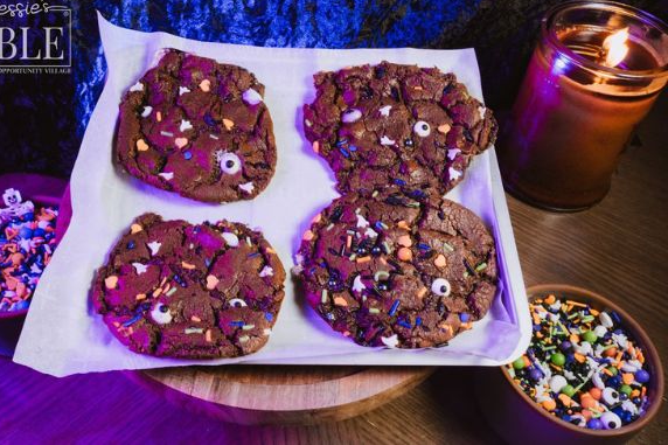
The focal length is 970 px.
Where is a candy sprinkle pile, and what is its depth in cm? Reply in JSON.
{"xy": [582, 366], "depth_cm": 51.1}
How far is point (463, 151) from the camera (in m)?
0.583
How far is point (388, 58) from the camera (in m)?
0.620
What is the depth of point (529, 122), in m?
0.573
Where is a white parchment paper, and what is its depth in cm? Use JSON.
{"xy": [273, 213], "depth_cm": 56.6}
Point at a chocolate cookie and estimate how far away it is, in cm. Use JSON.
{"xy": [398, 268], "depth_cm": 53.7}
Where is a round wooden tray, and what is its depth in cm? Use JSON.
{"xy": [273, 382], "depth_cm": 49.1}
